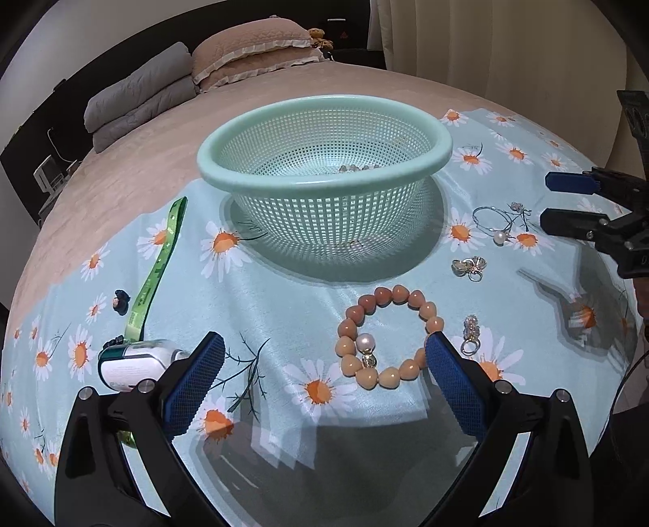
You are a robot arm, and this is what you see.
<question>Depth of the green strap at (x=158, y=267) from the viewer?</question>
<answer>roughly 19.3 cm</answer>
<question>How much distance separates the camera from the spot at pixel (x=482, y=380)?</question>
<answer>roughly 6.8 cm</answer>
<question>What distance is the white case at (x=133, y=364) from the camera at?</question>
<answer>roughly 11.8 cm</answer>
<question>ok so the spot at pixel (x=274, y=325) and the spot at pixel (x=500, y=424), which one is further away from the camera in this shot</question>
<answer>the spot at pixel (x=274, y=325)</answer>
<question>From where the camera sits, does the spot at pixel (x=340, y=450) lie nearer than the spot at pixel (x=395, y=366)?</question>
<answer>yes</answer>
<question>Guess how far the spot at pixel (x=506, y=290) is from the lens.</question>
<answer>roughly 15.6 cm</answer>
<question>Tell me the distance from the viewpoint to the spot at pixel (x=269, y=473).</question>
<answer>roughly 9.8 cm</answer>
